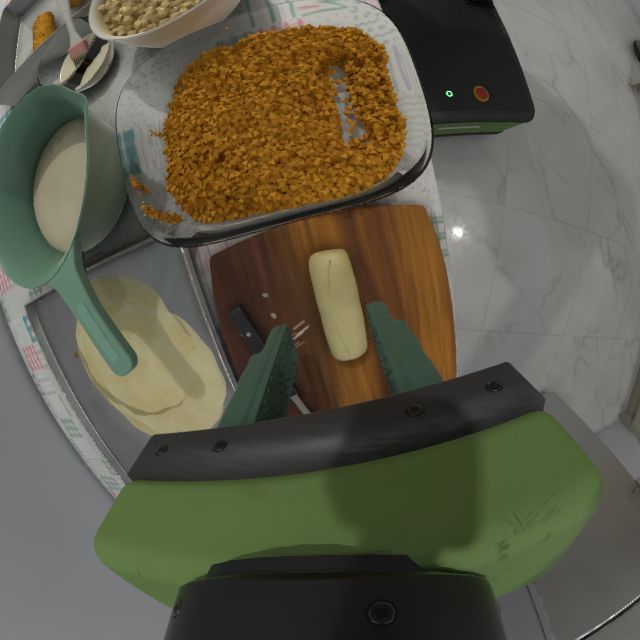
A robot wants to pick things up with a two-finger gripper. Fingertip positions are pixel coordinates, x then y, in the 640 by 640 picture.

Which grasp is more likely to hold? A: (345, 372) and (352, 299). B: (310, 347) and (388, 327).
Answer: B

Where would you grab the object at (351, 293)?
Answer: [[306, 309], [373, 295]]

